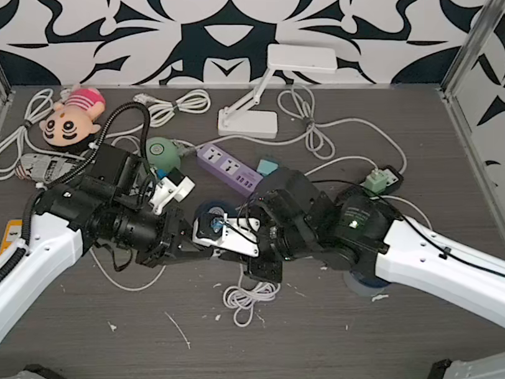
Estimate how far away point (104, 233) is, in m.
0.598
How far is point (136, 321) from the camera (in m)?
0.860
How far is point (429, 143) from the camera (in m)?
1.129
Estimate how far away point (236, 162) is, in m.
1.040
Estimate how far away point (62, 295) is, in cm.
89.1
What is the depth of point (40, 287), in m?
0.509
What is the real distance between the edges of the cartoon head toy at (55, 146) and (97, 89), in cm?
17.5
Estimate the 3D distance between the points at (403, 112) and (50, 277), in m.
1.000
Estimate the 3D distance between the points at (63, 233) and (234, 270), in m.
0.466
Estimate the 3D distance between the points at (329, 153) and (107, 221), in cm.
64.1
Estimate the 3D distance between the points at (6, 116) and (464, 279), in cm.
107.5
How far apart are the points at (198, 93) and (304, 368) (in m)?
0.642
